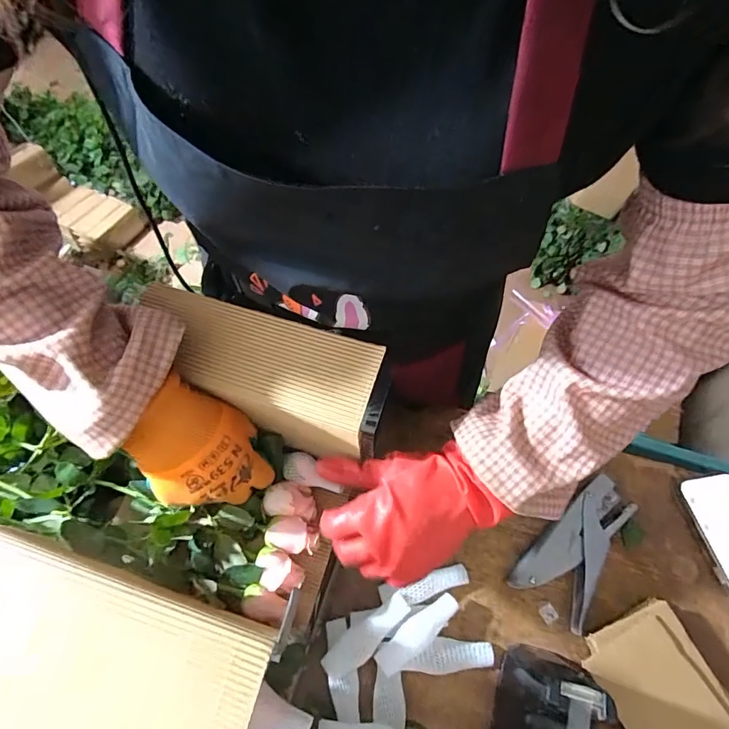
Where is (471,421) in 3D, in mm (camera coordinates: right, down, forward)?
(85, 45, 349)

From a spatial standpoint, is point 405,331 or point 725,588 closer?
point 405,331

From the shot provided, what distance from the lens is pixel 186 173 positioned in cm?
20.0

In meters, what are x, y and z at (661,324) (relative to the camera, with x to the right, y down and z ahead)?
(0.199, -0.027, 0.293)

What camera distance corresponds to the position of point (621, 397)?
0.971 feet

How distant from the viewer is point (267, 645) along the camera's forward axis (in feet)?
0.795

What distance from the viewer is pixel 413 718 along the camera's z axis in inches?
15.17

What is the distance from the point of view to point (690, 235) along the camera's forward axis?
0.260 m

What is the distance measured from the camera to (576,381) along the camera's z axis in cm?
30.3

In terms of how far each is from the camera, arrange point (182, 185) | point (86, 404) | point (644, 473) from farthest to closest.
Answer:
point (644, 473) → point (86, 404) → point (182, 185)

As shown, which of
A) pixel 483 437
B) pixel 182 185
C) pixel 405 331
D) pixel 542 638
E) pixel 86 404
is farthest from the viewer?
pixel 542 638

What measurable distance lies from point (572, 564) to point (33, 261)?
0.511 m

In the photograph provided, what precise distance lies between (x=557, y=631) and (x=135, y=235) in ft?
6.549

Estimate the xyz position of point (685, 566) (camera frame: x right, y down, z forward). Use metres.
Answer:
(0.327, 0.206, 0.446)

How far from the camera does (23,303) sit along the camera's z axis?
0.276 meters

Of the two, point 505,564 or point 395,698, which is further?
point 505,564

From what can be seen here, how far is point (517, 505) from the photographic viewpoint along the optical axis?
31.0 centimetres

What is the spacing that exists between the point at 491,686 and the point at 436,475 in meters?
0.226

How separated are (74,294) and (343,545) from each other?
0.866ft

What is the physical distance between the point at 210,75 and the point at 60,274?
18.0 centimetres

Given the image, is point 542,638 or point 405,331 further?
point 542,638

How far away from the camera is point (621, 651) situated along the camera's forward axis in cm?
37.9

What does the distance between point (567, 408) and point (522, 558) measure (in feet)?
0.673
